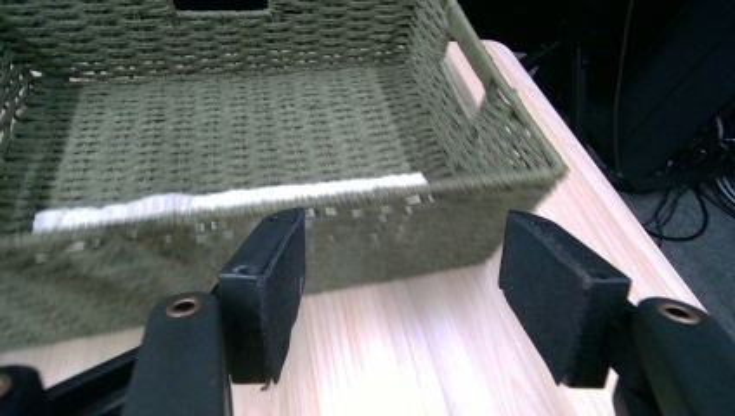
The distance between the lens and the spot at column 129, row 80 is 373 mm.
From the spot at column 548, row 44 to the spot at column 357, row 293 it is 1335 mm.
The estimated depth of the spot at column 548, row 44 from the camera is 1280 mm.
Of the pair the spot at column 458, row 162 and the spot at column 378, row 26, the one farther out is the spot at column 378, row 26.
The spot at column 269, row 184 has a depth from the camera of 324 mm.
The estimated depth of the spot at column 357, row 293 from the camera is 279 mm.
